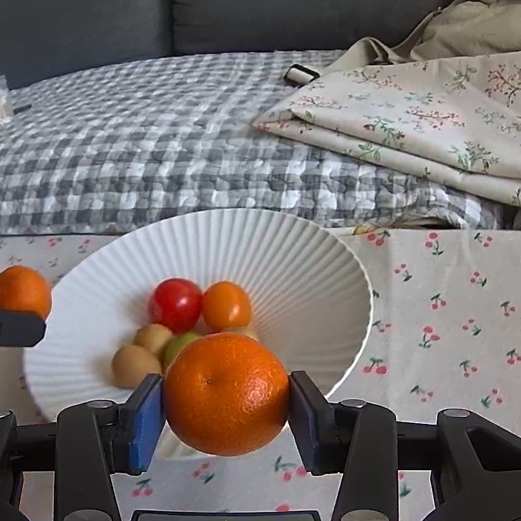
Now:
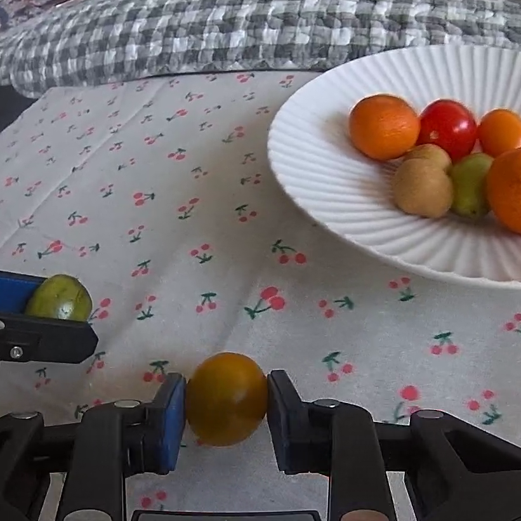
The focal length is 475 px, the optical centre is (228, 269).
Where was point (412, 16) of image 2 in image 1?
[188, 176]
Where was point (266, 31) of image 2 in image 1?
[70, 197]
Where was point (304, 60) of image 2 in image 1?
[98, 225]
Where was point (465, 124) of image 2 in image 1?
[185, 300]
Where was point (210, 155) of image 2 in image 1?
hidden
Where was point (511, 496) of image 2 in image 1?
on the gripper
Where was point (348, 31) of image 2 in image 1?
[133, 195]
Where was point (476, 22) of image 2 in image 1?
[244, 174]
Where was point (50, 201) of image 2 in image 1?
out of view
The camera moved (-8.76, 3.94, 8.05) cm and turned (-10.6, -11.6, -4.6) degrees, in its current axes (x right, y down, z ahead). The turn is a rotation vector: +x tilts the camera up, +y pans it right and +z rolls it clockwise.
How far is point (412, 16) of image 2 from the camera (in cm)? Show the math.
Same point in image 1: (188, 176)
Lens distortion: too large to triangulate
Depth ≈ 31.6 cm
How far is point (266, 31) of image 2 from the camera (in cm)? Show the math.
Same point in image 1: (70, 197)
Lens distortion: too large to triangulate
Depth ≈ 36.8 cm
